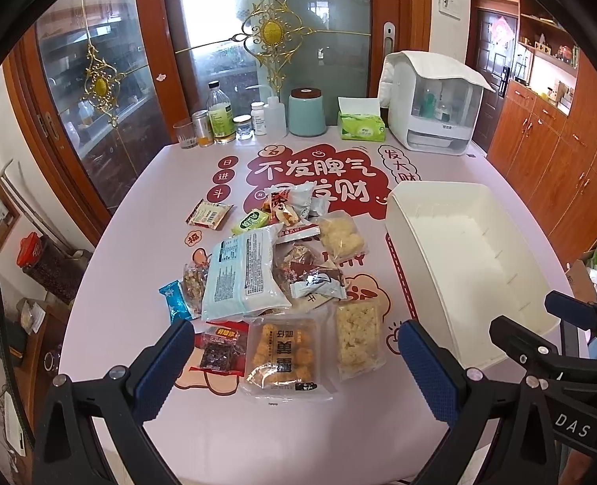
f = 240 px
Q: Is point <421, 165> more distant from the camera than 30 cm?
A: yep
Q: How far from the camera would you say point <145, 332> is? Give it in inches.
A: about 12.1 in
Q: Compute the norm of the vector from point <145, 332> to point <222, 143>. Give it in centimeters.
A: about 57.9 cm
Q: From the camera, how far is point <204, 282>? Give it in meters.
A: about 0.337 m
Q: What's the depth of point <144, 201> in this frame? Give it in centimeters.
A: about 51.9 cm
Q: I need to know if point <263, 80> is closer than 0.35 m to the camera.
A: nope
